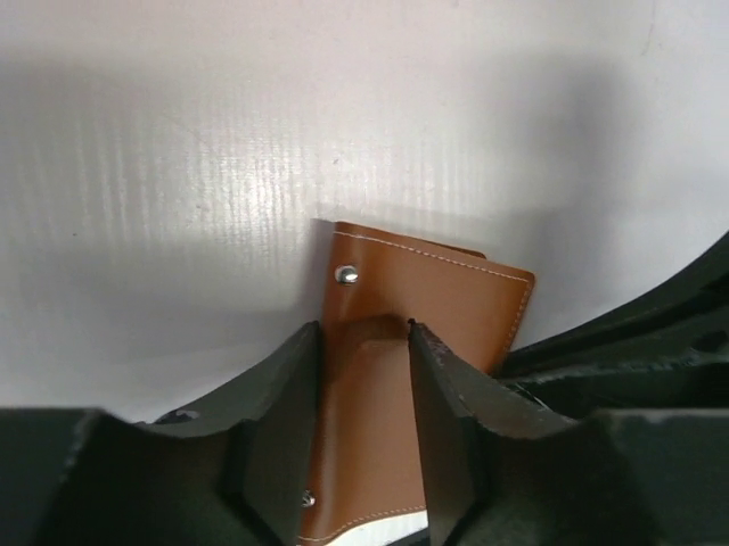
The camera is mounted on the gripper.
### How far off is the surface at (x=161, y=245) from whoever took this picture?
Around 12.4 centimetres.

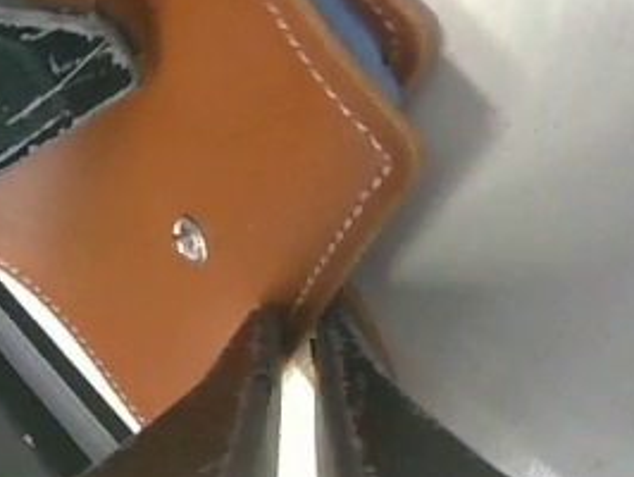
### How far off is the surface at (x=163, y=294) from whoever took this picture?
Around 16.6 centimetres.

